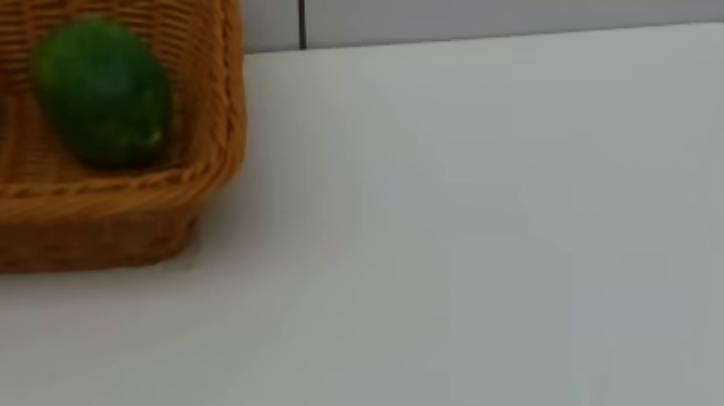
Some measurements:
Q1. After a pan to centre the green fruit at pixel (x=100, y=83) that goes twice as far as needed, on which side of centre does the green fruit at pixel (x=100, y=83) end up, right or left?
A1. right

Q2. After a left-right mirror of this image, would the part of the tan basket at pixel (x=21, y=209) sit in the right or left half?
A2. right

